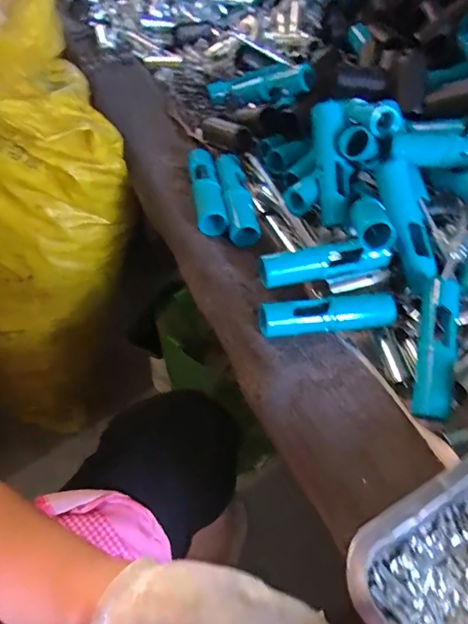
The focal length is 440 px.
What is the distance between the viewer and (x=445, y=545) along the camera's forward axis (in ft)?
0.97

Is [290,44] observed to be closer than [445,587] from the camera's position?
No

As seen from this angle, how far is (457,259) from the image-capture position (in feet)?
1.36

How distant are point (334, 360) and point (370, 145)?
8.38 inches

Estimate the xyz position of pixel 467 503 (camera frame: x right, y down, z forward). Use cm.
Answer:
(16.5, 13.5, 31.4)

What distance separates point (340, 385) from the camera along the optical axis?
374 millimetres

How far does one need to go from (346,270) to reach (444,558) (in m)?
0.24

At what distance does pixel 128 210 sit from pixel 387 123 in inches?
14.00

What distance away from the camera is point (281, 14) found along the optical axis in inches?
30.08

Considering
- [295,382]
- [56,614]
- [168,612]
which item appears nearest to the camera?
[168,612]

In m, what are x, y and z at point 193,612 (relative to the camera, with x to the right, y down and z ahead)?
(-0.017, 0.131, 0.193)

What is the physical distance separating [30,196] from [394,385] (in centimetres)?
50.0

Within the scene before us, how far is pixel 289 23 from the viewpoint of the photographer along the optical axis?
71.7 centimetres

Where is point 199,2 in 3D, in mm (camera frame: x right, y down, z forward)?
(-61, -546, 783)

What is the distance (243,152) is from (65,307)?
0.37 meters

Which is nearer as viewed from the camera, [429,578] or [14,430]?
[429,578]

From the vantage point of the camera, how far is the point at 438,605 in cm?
27.6

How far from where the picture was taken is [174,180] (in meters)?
0.52

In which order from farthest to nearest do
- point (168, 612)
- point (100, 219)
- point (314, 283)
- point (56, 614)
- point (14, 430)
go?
1. point (14, 430)
2. point (100, 219)
3. point (314, 283)
4. point (56, 614)
5. point (168, 612)

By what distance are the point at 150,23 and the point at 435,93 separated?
51.0cm

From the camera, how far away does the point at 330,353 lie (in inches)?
15.08

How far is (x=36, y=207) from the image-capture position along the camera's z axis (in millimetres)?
585
